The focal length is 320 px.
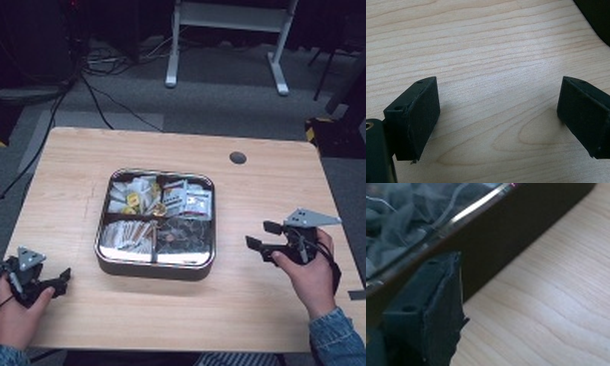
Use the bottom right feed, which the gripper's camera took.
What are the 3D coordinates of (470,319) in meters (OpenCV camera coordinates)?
(-0.010, 0.029, 0.217)

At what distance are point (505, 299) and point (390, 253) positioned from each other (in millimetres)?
78

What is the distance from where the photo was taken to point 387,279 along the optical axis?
0.17 m

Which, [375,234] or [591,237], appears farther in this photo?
[591,237]

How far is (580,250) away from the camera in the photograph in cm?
23.2

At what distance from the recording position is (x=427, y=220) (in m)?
0.21

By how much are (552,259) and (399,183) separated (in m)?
0.12

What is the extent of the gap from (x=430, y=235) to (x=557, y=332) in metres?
0.10

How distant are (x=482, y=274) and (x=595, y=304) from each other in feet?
0.25

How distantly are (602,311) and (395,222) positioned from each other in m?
0.14

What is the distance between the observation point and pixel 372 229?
204 millimetres

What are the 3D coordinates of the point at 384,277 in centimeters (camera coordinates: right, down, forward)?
(-5.0, 0.1, 16.7)

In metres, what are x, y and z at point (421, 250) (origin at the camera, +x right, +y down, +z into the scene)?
(-0.034, -0.013, 0.174)

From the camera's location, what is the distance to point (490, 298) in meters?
0.22

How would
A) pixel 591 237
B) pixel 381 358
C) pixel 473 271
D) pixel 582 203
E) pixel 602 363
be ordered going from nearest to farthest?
pixel 381 358
pixel 602 363
pixel 473 271
pixel 591 237
pixel 582 203

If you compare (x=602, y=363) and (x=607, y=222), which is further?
(x=607, y=222)

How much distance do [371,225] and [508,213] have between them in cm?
8.4

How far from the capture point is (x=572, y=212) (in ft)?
0.84

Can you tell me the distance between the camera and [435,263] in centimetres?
9.7

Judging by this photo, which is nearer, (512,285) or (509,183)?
(509,183)

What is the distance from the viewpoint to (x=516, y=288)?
224 mm

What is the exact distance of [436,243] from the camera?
0.574ft

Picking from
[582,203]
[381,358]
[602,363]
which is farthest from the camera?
[582,203]
